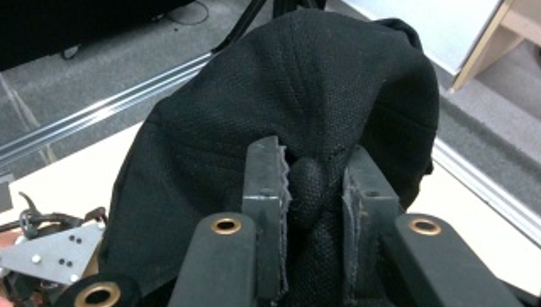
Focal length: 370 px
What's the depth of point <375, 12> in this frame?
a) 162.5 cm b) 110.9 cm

a)

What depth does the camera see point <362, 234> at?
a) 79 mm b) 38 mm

a)

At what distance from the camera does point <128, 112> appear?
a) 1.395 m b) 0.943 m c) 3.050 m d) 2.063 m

a)

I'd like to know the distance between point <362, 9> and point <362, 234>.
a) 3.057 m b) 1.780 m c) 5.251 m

b)

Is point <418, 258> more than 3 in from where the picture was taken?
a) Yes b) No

b)

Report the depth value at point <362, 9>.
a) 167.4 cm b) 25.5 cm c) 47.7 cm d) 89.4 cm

a)

